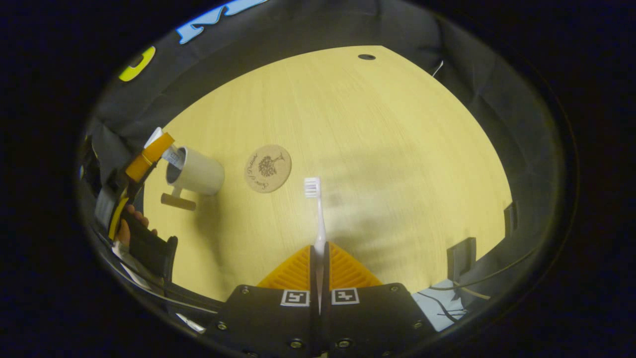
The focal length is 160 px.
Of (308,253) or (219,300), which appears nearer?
(308,253)

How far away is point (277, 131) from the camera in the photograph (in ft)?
0.980

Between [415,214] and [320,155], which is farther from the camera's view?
[320,155]

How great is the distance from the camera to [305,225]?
0.813 feet

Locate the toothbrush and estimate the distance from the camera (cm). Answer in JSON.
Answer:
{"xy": [321, 235], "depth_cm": 15.1}

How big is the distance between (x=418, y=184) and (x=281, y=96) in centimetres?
36.2

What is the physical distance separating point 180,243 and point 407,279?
50.7 centimetres

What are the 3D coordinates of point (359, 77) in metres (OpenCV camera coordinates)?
(0.112, -0.322, 0.289)

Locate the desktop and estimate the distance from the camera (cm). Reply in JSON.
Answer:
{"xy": [378, 148], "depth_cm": 24.8}

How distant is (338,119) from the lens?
276mm

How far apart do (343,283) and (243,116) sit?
1.388 ft

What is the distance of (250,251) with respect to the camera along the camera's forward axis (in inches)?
10.05

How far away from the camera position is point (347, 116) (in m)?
0.273

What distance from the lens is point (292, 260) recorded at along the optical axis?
117 millimetres

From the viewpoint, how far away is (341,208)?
0.796 ft

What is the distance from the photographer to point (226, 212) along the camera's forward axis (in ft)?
0.926

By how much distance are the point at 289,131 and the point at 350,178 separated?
15.6 centimetres

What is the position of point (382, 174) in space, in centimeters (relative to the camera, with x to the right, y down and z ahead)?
(10.7, -3.6, 23.9)

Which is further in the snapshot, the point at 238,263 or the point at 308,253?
the point at 238,263

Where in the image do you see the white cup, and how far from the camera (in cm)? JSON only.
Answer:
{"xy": [195, 171], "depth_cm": 22.3}
